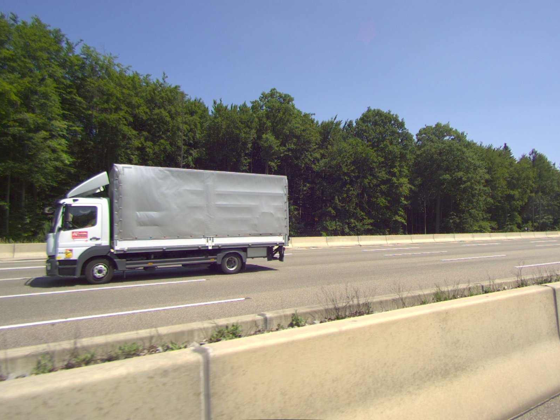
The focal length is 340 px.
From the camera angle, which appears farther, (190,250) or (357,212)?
(357,212)

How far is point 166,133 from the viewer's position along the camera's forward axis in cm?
5102

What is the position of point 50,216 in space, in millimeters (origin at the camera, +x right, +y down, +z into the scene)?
(-30635, 883, 46473)

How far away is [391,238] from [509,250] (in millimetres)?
12273

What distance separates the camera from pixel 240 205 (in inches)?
497

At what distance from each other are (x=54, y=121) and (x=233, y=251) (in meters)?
39.9

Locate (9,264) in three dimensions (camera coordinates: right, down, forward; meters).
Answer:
(-11.58, 2.23, 14.96)

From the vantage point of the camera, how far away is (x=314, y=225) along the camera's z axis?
14.2 meters

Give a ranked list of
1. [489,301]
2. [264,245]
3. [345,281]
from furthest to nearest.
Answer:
[264,245], [345,281], [489,301]

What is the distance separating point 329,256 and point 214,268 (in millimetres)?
6842

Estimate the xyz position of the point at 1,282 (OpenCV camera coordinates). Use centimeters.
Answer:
(-810, 205, 1017)

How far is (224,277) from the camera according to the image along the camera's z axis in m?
10.7

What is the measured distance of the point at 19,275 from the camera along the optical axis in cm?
1141

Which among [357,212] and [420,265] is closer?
[420,265]

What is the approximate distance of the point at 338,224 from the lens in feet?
194

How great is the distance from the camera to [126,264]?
1105cm

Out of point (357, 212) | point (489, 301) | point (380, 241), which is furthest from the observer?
point (357, 212)

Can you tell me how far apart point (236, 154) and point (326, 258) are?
43.7 meters

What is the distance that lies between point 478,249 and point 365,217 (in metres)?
37.0

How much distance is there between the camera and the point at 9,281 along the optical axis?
1041 centimetres

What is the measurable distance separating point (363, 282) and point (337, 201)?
49.9m

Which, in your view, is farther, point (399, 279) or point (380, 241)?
point (380, 241)

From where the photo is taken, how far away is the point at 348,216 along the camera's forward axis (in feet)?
198
